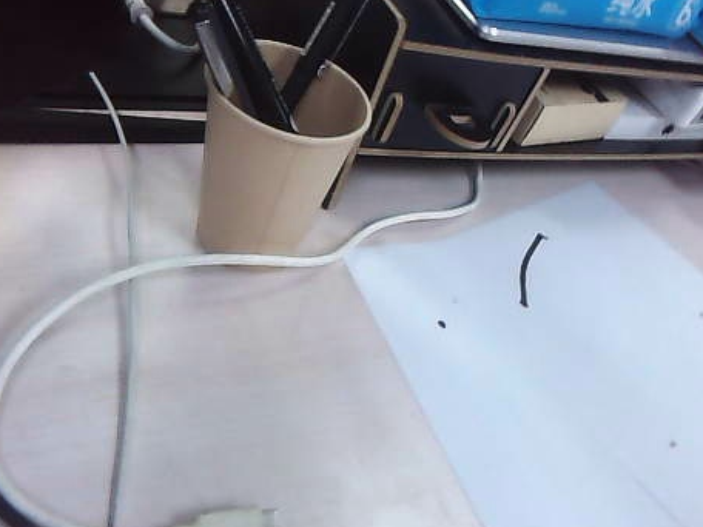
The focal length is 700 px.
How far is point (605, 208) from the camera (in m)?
0.523
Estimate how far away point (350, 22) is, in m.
0.323
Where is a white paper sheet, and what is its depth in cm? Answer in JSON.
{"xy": [651, 480], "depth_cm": 35.5}
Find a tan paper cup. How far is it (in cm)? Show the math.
Position in the image: (267, 176)
Endpoints: (204, 154), (344, 162)
Size in pixels = sqrt((344 - 204)**2 + (162 - 154)**2) = 140 px
Physical size ~ 6.3 cm
Distance = focal length * physical size / size in pixels = 700 * 6.3 / 140 = 31.5 cm
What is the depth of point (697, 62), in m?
0.460
